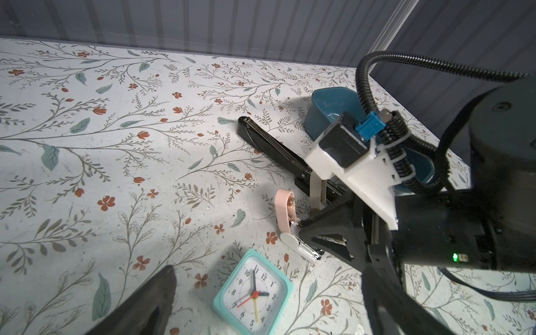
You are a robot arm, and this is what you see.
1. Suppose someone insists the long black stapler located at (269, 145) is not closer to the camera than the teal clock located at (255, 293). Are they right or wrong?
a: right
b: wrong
a
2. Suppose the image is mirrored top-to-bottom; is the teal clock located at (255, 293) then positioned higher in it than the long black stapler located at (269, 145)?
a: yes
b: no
a
